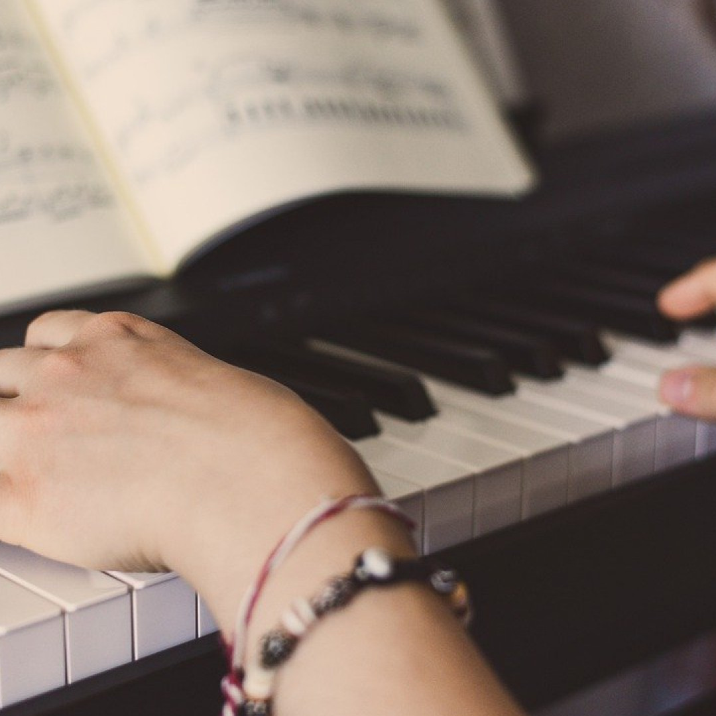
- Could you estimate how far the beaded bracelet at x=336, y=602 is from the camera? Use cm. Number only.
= 50.6
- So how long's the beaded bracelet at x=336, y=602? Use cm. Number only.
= 6.8
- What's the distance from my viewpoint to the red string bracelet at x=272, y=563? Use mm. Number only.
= 516
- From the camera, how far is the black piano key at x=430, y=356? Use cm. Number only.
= 73.3
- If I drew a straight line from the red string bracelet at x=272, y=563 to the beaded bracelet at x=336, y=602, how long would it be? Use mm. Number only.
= 23
